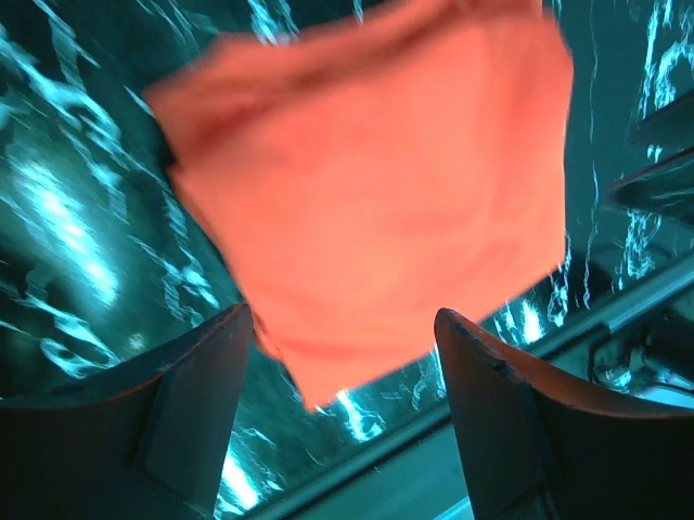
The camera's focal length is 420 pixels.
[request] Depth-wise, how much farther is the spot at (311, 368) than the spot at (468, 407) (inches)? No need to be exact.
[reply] 6
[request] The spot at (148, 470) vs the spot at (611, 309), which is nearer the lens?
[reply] spot at (148, 470)
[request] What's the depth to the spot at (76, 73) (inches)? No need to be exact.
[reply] 7
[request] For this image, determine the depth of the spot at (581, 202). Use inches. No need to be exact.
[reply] 14
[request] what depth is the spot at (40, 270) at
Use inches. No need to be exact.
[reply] 8
